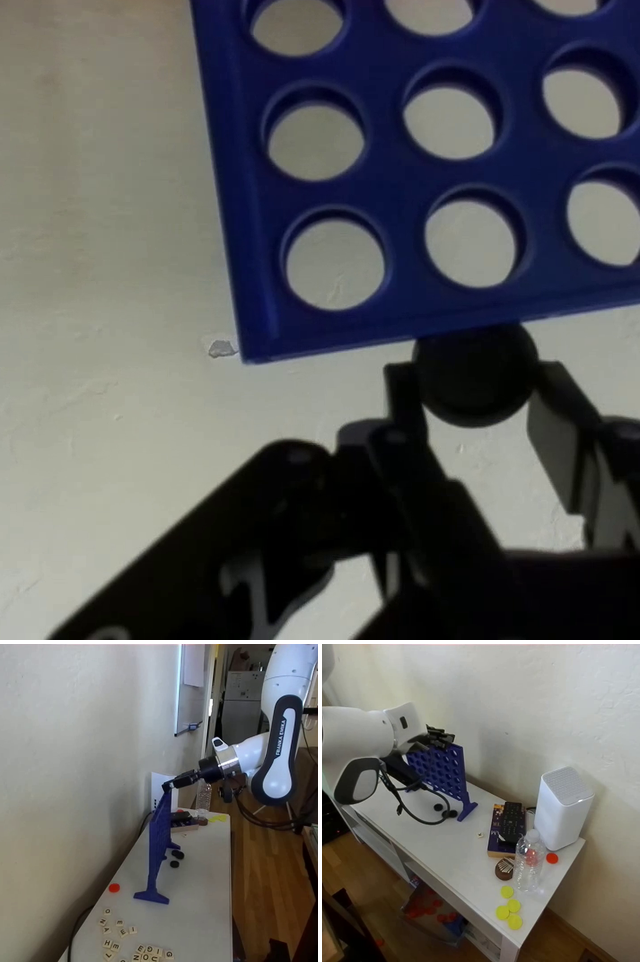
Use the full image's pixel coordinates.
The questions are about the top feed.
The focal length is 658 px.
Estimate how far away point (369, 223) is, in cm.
15.6
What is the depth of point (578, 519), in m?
0.345
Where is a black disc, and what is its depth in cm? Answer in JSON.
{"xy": [475, 380], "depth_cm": 15.9}
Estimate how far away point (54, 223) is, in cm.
33.1
